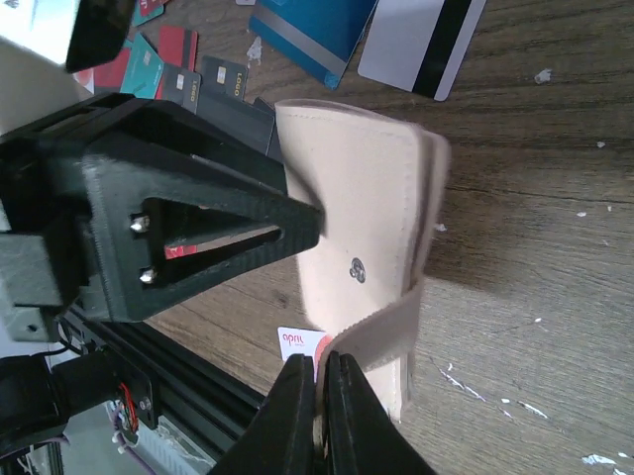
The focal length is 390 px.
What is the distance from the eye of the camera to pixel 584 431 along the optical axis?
0.165 m

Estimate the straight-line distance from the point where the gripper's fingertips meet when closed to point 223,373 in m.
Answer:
0.279

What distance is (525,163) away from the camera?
164mm

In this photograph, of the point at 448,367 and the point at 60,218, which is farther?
the point at 448,367

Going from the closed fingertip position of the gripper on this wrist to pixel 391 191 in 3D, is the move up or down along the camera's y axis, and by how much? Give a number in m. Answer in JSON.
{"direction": "up", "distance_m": 0.047}

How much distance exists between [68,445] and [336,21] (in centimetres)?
83.9

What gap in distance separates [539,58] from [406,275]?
0.373 feet

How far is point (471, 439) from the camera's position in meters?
0.199

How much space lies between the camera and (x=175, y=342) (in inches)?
15.39

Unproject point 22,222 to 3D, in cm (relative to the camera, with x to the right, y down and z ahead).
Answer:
(-8.5, -0.4, 11.0)

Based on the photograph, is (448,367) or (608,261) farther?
(448,367)

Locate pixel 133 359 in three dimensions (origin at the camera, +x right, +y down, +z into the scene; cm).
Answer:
(-20.9, 14.1, 44.0)

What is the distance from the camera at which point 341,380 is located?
78 millimetres

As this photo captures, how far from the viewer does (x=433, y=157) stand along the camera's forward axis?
0.316 ft

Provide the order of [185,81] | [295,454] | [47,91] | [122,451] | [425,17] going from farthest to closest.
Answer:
[122,451] → [185,81] → [425,17] → [47,91] → [295,454]

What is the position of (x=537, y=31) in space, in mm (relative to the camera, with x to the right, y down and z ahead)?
(90, -83, 154)

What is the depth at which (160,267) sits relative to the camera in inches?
5.59

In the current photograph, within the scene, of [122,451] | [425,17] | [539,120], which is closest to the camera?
[539,120]

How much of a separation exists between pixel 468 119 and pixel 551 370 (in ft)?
0.390

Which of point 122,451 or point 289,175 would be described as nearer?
point 289,175

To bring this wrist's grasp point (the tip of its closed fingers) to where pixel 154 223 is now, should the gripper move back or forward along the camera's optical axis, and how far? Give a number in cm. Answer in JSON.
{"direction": "forward", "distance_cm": 3.7}

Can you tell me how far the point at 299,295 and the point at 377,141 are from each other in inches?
6.91

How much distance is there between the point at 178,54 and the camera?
1.017 feet

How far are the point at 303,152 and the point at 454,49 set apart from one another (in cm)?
9.5

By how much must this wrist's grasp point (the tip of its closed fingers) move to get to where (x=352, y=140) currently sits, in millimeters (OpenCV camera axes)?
(9, -63, 18)

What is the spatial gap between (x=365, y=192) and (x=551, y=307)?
110 mm

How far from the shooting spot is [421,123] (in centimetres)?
19.1
